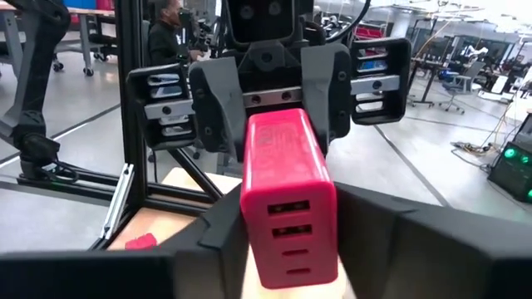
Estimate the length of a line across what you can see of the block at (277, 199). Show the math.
Physical size ≈ 2.7 cm
Edges: (240, 204), (336, 193)
Size in pixels = √((336 - 240)² + (204 - 193)²) = 97 px
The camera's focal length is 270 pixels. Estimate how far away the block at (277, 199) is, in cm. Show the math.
Distance from the camera = focal length · physical size / size in pixels = 270 · 2.7 / 97 = 7.5 cm
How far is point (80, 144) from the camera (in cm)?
251.4
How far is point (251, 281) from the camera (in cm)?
48.3
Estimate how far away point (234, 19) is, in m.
0.18
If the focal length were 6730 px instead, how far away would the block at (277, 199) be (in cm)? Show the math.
Distance from the camera = focal length · physical size / size in pixels = 6730 · 2.7 / 97 = 187.3 cm
